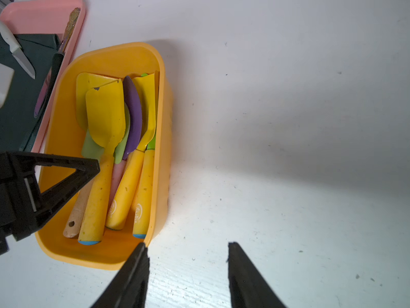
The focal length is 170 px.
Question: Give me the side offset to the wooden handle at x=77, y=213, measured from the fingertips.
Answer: Left 141 millimetres

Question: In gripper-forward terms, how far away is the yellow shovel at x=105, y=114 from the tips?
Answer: 173 millimetres

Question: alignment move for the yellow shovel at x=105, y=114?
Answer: Left 113 millimetres, up 25 millimetres

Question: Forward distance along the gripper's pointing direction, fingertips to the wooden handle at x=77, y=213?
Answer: 103 millimetres

